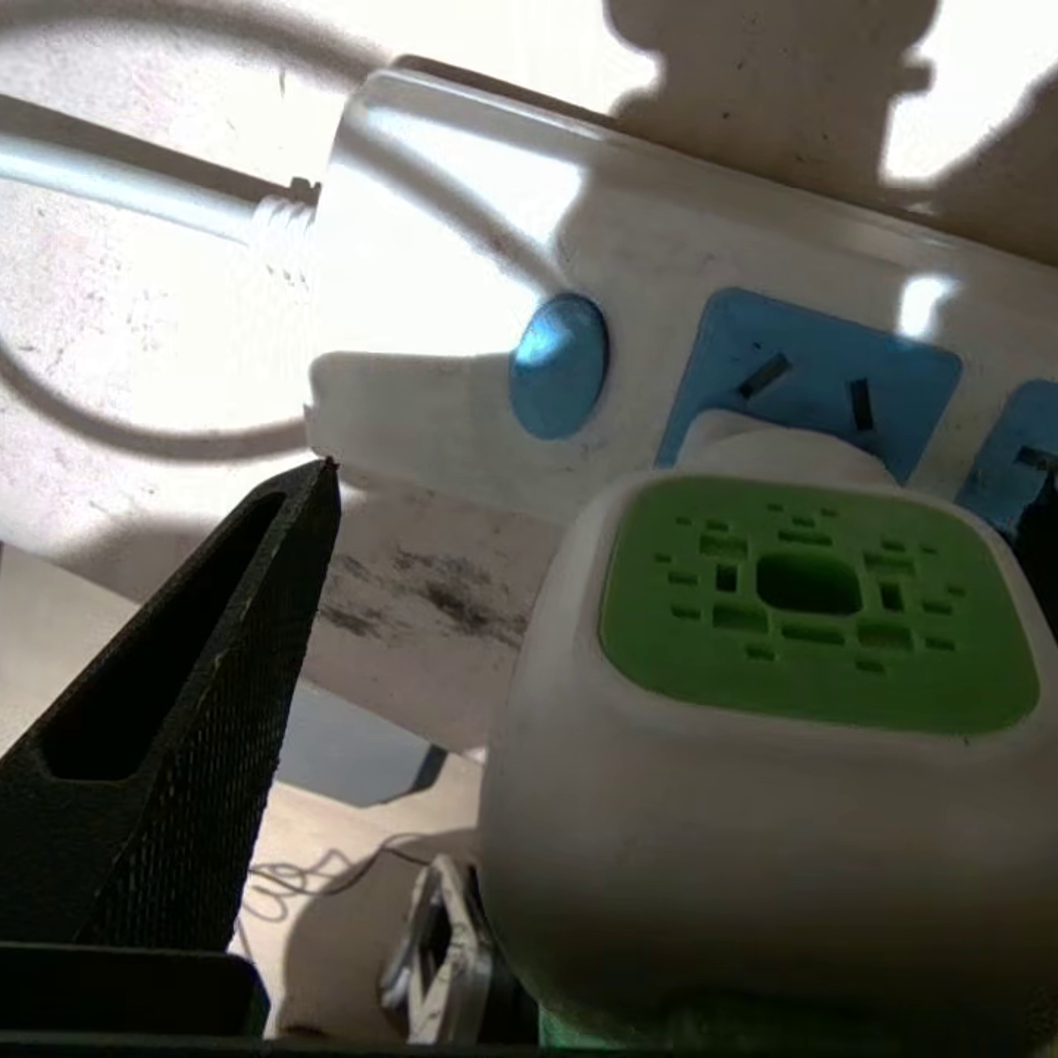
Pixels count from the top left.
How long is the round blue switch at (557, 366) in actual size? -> about 0.8 inches
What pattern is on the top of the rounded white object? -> It has small rectangular cutouts arranged around a larger central hole.
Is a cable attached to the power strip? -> Yes, at its left end.
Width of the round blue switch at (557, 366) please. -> about 0.5 inches
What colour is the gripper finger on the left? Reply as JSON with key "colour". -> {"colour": "black"}
